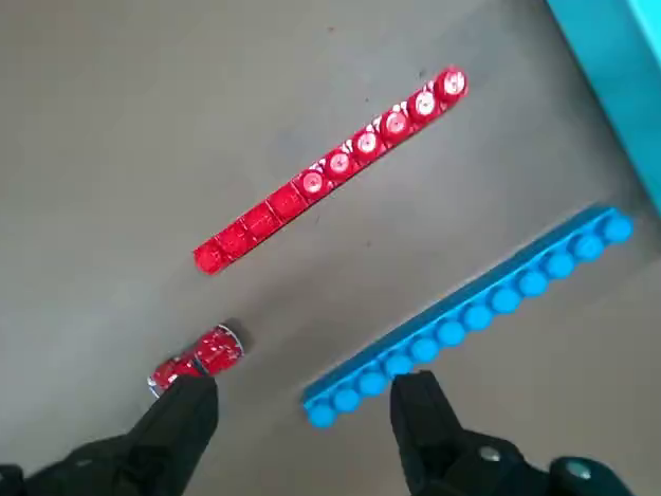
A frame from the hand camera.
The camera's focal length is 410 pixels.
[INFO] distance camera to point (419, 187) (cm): 44.0
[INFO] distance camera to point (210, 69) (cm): 42.1
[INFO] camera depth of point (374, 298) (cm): 45.9
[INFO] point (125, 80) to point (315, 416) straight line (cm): 40.1
